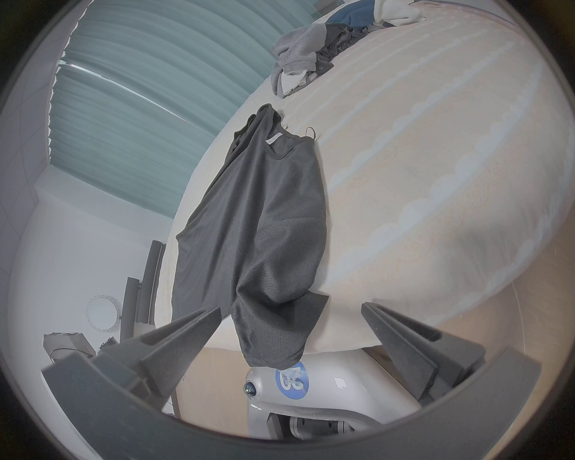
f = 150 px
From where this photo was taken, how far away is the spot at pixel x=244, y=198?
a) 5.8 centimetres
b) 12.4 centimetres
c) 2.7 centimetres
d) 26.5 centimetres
d) 26.5 centimetres
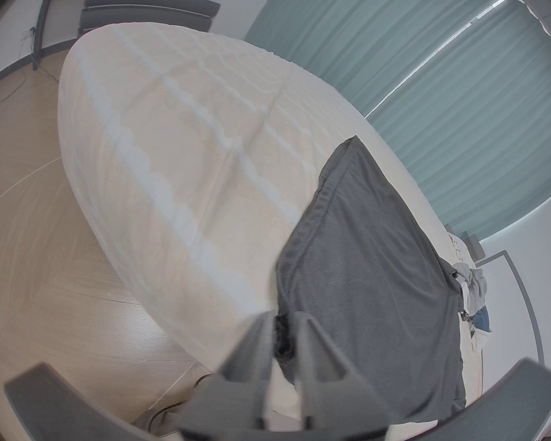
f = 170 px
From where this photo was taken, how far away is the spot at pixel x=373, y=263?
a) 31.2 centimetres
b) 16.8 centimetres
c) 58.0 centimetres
b) 16.8 centimetres
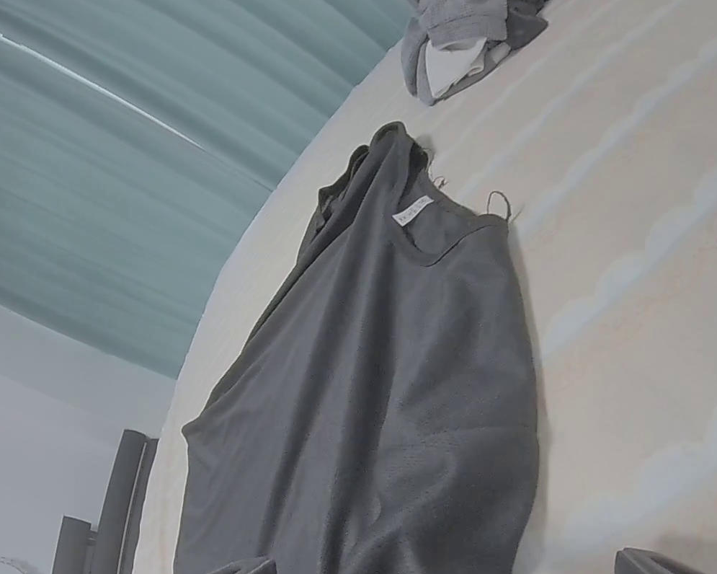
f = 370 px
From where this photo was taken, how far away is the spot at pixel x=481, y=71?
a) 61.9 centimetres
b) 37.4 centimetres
b) 37.4 centimetres
